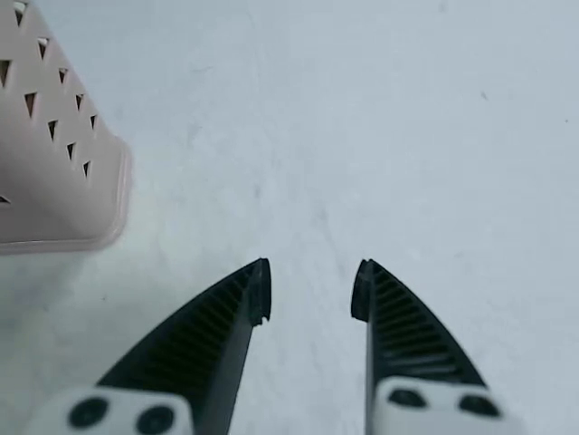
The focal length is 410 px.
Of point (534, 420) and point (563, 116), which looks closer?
point (534, 420)

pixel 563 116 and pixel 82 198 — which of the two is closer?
pixel 82 198

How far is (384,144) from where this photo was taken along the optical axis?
0.26m

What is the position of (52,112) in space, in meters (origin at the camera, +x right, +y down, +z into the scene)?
(-0.099, -0.042, 0.165)

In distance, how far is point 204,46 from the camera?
11.16 inches

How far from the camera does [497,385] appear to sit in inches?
8.11

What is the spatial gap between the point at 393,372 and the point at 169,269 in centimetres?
16.7

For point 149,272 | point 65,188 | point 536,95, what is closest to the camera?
point 65,188

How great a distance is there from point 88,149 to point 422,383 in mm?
184

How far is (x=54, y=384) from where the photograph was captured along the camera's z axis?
0.20 m

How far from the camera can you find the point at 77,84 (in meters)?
0.19

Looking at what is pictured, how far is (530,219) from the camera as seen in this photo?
0.786 ft

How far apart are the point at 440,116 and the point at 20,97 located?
227 mm

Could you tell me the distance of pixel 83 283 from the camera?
0.727ft

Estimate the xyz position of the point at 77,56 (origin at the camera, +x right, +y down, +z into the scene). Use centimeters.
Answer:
(-15.0, -11.0, 27.9)

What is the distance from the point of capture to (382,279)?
12.3 centimetres

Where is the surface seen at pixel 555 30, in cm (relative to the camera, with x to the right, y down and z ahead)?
(18.7, -13.6, 29.6)

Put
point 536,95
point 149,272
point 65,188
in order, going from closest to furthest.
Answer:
point 65,188 < point 149,272 < point 536,95

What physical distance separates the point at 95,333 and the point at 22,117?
0.383 feet

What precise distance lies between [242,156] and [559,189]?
0.635ft

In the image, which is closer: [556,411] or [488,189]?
[556,411]

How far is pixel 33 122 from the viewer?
0.15 metres

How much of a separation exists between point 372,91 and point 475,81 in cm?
7.1
